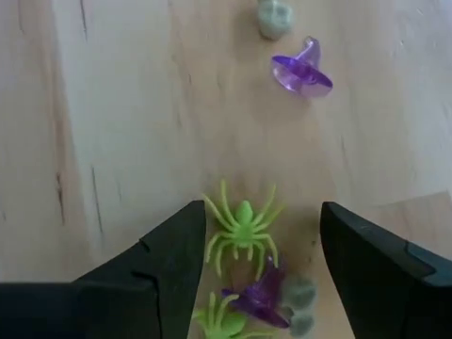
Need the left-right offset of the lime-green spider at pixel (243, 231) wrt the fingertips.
1.0 centimeters to the left
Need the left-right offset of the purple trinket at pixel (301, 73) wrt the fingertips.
1.3 centimeters to the right
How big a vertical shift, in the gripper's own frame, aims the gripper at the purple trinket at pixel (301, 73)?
4.8 centimeters up
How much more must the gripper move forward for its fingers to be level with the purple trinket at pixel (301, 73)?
~2.6 centimeters
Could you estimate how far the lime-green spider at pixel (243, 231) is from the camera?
~10.5 centimeters
